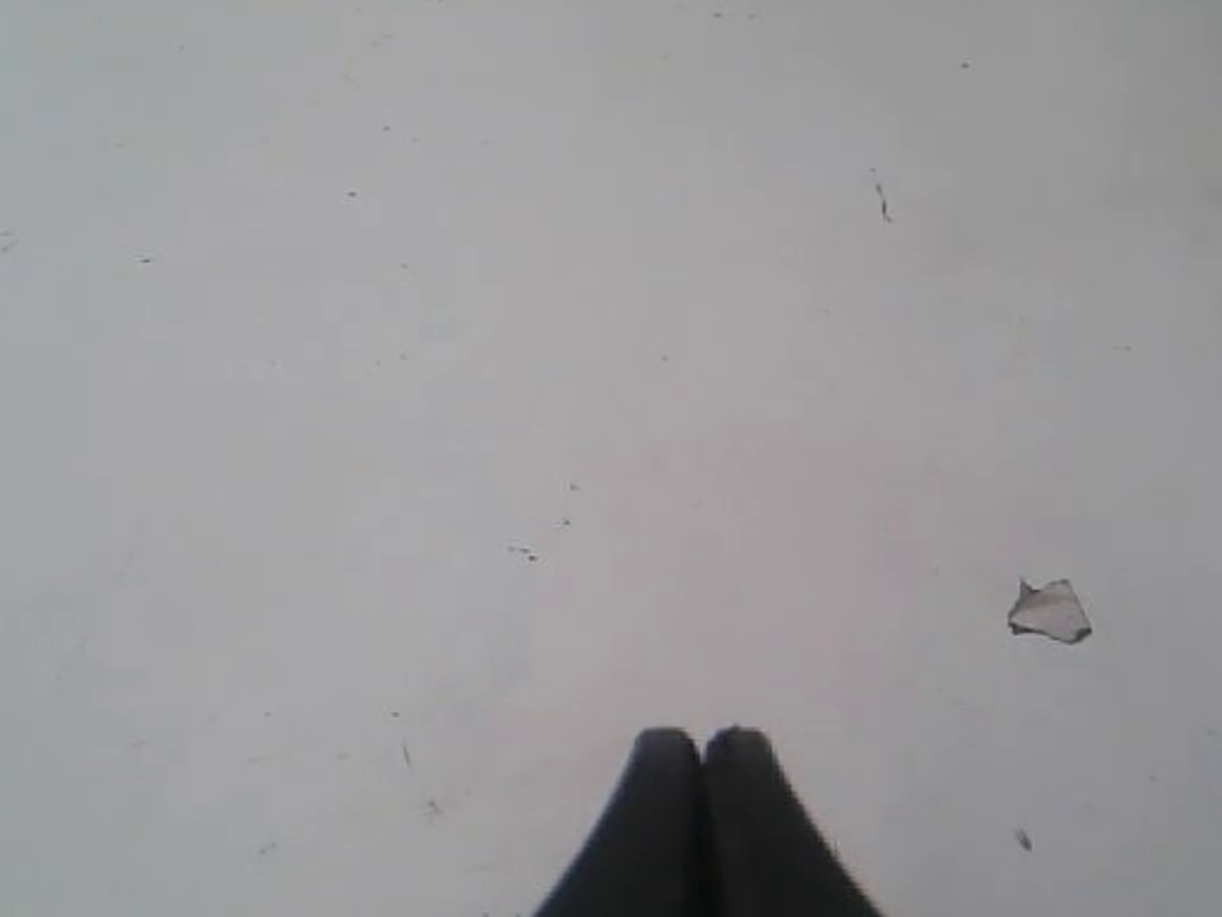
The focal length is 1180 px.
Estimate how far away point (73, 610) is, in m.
0.311
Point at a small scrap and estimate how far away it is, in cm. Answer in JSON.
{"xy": [1050, 607], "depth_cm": 31.4}
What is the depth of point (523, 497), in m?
0.344
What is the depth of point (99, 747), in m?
0.279
